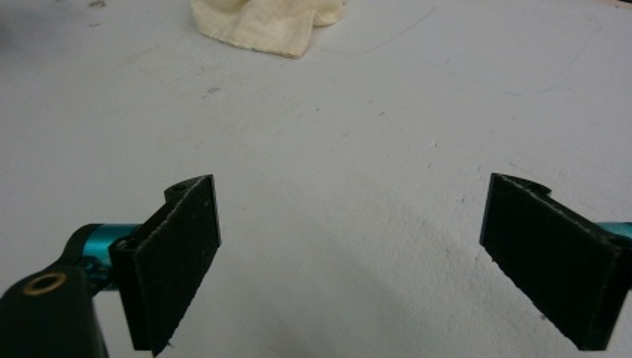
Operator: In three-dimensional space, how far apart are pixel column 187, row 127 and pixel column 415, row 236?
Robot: 16.1 cm.
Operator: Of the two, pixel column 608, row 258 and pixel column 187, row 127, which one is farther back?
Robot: Pixel column 187, row 127.
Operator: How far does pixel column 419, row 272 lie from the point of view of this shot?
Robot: 14.8 cm.
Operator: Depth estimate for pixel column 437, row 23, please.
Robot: 30.0 cm.
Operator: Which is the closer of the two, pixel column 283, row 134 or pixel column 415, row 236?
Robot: Pixel column 415, row 236.
